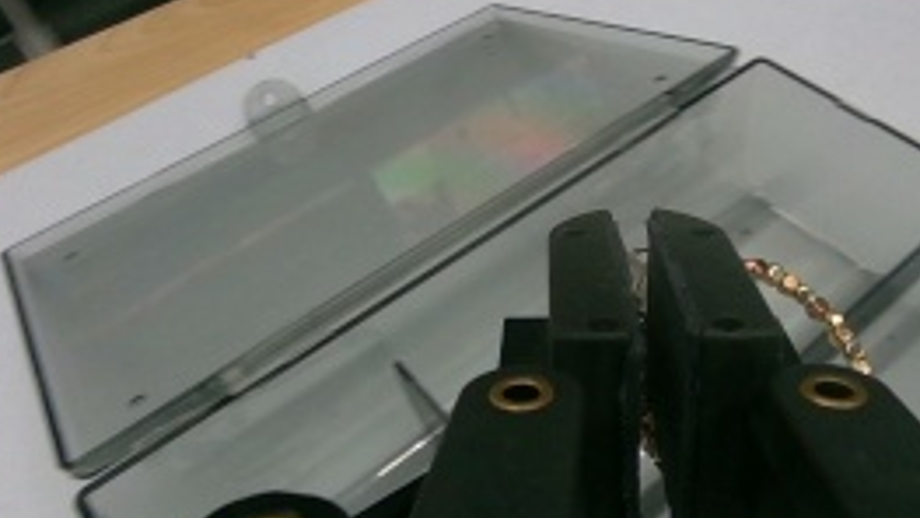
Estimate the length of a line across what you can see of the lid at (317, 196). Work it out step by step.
Real span ≈ 21.2 cm
Edges: (39, 373), (589, 25)
Span in pixels = sqrt((589 - 39)^2 + (373 - 25)^2) = 651 px
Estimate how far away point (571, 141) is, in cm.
24.4
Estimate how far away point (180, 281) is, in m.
0.218
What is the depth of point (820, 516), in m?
0.064
